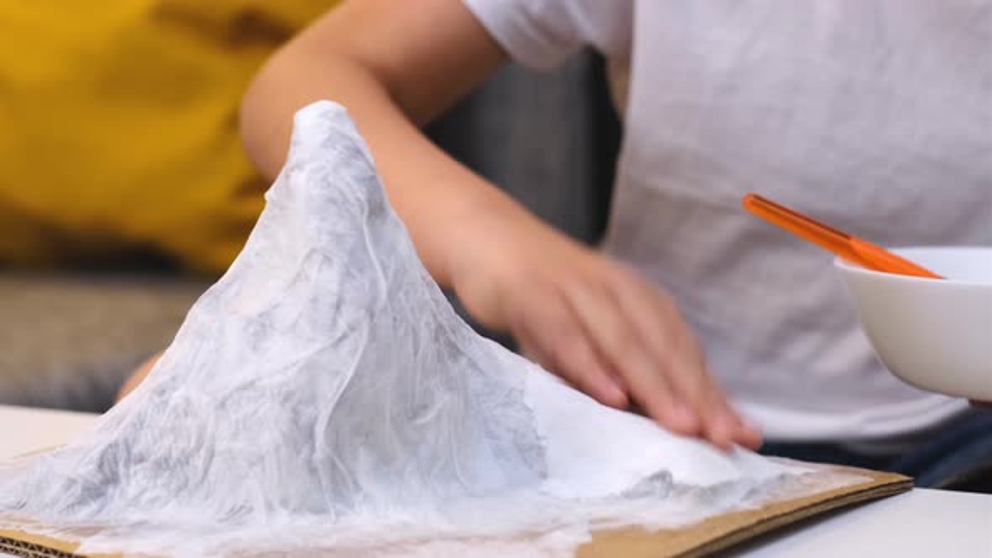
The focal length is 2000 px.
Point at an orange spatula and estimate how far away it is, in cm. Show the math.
Location: (834, 239)
Opposite edges: (742, 200), (942, 278)
Apparent size = sqrt((942 - 742)^2 + (278 - 200)^2) = 215 px
Physical size ≈ 10.5 cm
Distance from the camera = focal length * physical size / apparent size = 2000 * 10.5 / 215 = 97.7 cm
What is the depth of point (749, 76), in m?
1.34
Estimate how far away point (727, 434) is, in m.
0.90
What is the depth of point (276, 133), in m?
1.31
